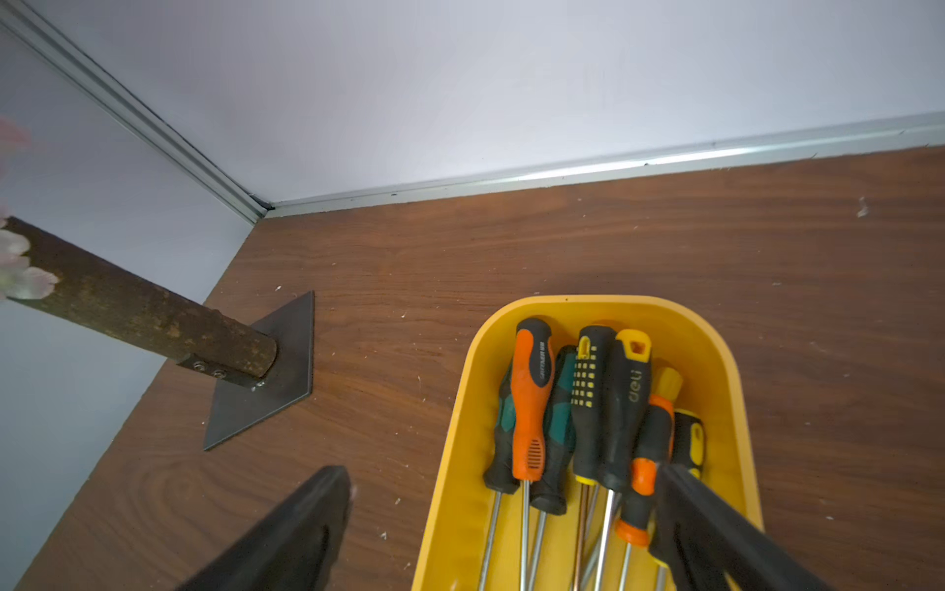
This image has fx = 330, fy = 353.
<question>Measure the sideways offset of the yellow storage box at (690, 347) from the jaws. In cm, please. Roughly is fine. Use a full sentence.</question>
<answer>Lining my fingers up with the yellow storage box takes a sideways move of 12 centimetres to the right.</answer>
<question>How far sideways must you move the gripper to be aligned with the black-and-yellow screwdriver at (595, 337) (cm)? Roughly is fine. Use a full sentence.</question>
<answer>I need to move sideways to line up with the black-and-yellow screwdriver at (595, 337), and the move is 7 centimetres to the right.</answer>
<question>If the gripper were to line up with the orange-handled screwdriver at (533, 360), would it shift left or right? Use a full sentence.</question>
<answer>To center on the orange-handled screwdriver at (533, 360), the arm must translate right.</answer>
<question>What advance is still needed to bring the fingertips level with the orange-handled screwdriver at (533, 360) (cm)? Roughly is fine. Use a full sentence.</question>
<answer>Looking down the gripper's axis, the fingertips are behind the orange-handled screwdriver at (533, 360) by 13 centimetres.</answer>
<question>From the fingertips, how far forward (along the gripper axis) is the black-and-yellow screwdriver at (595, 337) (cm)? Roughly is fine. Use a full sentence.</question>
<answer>Looking down the gripper's axis, the fingertips are behind the black-and-yellow screwdriver at (595, 337) by 13 centimetres.</answer>
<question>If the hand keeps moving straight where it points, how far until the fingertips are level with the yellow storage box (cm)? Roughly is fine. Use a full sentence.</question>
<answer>To be level with the yellow storage box, the gripper must still advance 12 centimetres.</answer>
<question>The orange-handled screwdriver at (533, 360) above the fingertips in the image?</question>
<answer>Yes.</answer>
